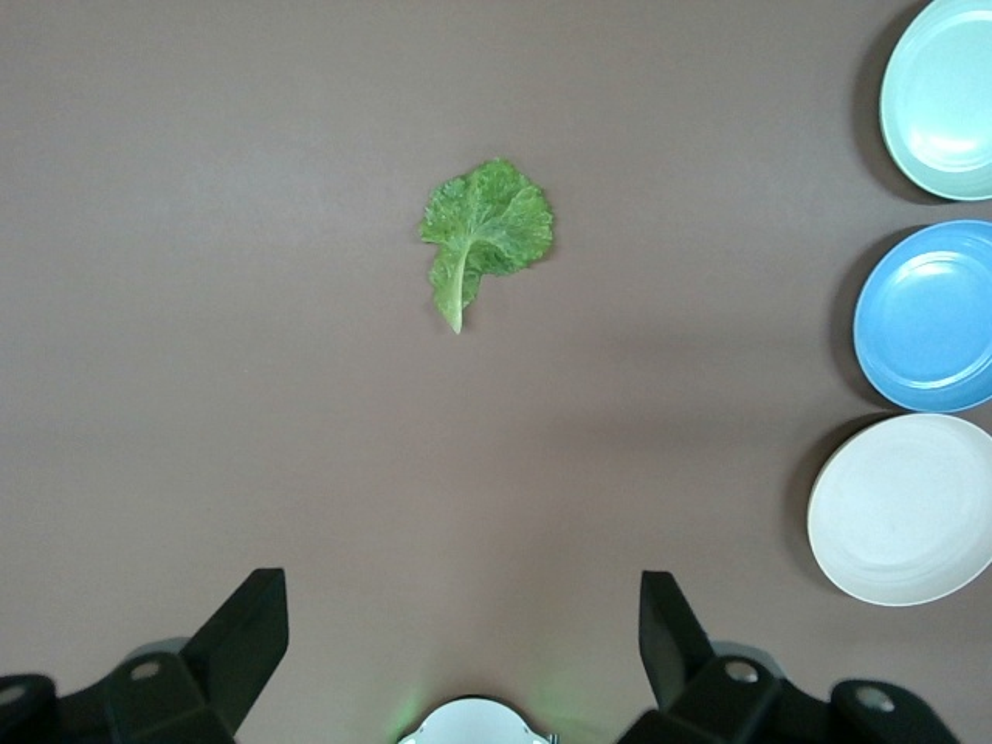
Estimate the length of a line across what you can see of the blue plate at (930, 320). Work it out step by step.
Real size: about 18.8 cm
Opposite edges: (922, 230), (922, 411)
Size in the image = 411 - 230 = 181 px
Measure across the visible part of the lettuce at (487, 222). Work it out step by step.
Real size: about 14.1 cm
Opposite edges: (428, 277), (532, 183)
Size in the image = sqrt((532 - 428)^2 + (277 - 183)^2) = 140 px
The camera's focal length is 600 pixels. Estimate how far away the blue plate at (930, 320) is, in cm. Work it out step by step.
Distance = focal length * real size / size in the image = 600 * 18.8 / 181 = 62.3 cm
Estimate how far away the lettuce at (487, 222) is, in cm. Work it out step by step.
Distance = focal length * real size / size in the image = 600 * 14.1 / 140 = 60.4 cm
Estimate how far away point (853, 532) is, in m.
0.675
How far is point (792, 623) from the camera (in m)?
0.706
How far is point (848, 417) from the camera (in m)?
0.655
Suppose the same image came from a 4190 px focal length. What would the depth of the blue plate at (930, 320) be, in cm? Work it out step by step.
Distance = focal length * real size / size in the image = 4190 * 18.8 / 181 = 435.2 cm
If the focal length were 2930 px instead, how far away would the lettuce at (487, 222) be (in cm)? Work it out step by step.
Distance = focal length * real size / size in the image = 2930 * 14.1 / 140 = 295.1 cm
